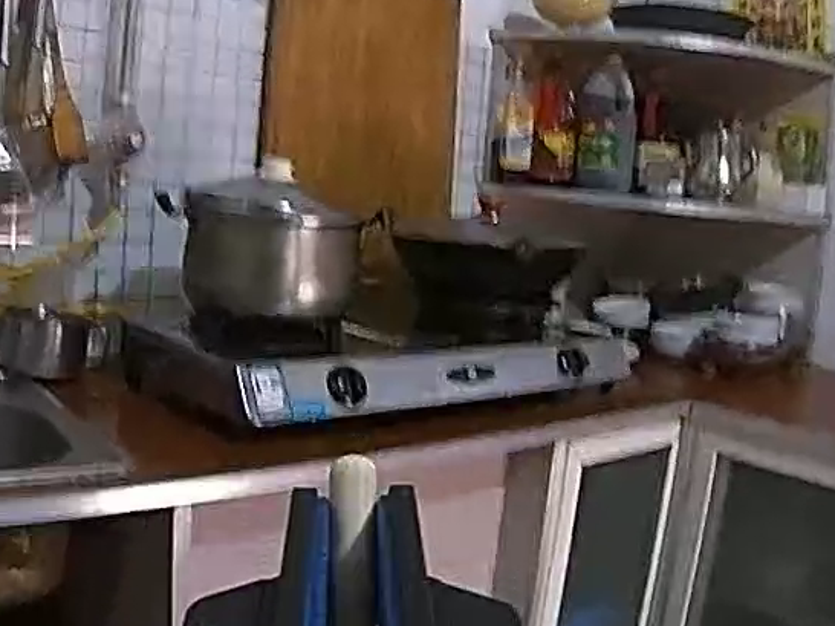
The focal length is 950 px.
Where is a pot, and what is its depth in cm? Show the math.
Location: (269, 254)
Edge pixels: (182, 272), (363, 220)
Apparent span = √((363 − 182)² + (272 − 220)²) = 188 px
Real span ≈ 24.6 cm
Distance from the camera = focal length × real span ÷ apparent span = 950 × 24.6 ÷ 188 = 124.3 cm
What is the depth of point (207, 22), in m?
1.50
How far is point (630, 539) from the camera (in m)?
1.44
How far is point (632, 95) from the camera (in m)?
1.85
